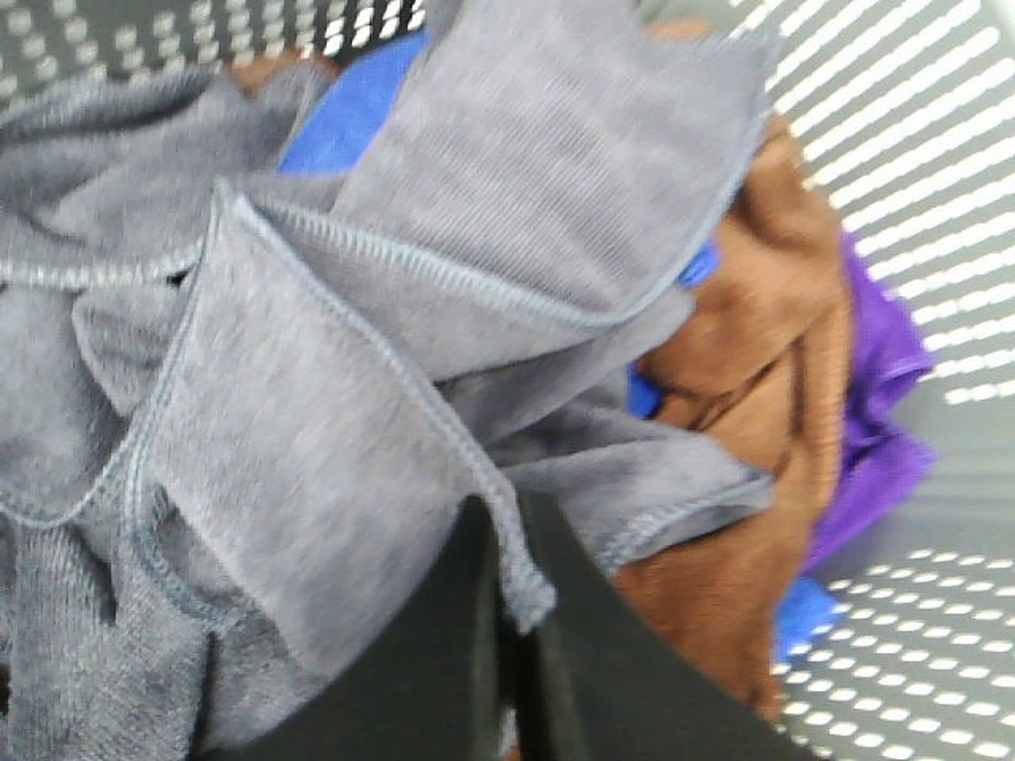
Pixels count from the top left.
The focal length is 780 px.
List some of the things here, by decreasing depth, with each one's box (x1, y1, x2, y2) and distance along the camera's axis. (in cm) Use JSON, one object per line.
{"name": "purple cloth", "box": [806, 233, 934, 568], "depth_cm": 29.9}
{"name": "blue cloth", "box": [774, 577, 839, 661], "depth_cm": 26.3}
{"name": "blue cloth", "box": [626, 365, 661, 419], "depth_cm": 25.6}
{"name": "brown cloth", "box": [619, 117, 850, 718], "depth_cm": 24.2}
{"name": "brown cloth", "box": [230, 49, 341, 95], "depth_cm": 23.9}
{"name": "blue cloth", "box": [679, 239, 720, 289], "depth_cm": 22.5}
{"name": "blue cloth", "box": [279, 32, 428, 173], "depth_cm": 22.3}

